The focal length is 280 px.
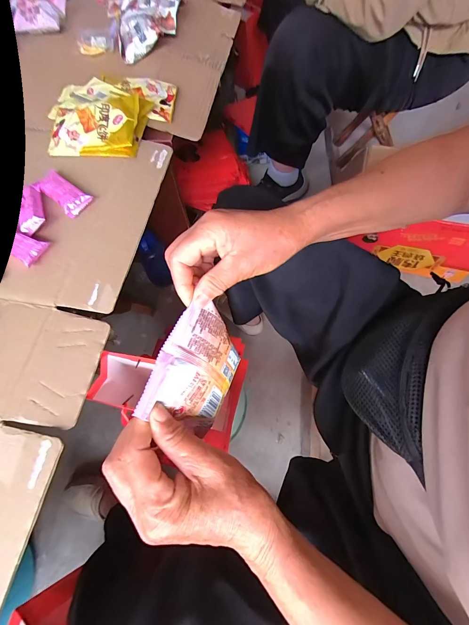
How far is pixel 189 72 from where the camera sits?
0.58 m

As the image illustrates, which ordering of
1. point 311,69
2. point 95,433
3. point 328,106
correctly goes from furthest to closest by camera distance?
1. point 95,433
2. point 328,106
3. point 311,69

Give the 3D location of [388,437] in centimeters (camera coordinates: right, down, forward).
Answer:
(15.2, 12.4, 27.5)

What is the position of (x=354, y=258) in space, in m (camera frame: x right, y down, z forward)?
(0.150, -0.068, 0.348)

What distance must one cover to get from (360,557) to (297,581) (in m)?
0.13

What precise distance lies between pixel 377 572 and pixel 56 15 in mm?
1115

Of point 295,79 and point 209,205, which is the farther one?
point 209,205

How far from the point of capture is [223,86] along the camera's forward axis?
3.867ft

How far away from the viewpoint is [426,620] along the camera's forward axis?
9.52 inches

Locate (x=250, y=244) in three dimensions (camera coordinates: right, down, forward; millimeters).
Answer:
(13, -57, 230)

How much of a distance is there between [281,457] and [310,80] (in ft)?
2.77

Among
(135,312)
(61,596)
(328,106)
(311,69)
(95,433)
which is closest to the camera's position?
(61,596)

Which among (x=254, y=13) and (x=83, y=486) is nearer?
(x=83, y=486)

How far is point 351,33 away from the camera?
52.2 cm

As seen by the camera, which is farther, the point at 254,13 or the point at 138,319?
the point at 254,13

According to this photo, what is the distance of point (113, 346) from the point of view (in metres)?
0.85

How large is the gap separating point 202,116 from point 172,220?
0.992ft

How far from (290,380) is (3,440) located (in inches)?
25.08

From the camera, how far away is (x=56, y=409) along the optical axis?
1.077 ft

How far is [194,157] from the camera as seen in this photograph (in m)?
0.87

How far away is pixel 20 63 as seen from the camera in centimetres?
61.7

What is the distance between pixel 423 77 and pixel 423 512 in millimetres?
857

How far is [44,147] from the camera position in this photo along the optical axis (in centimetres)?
47.4
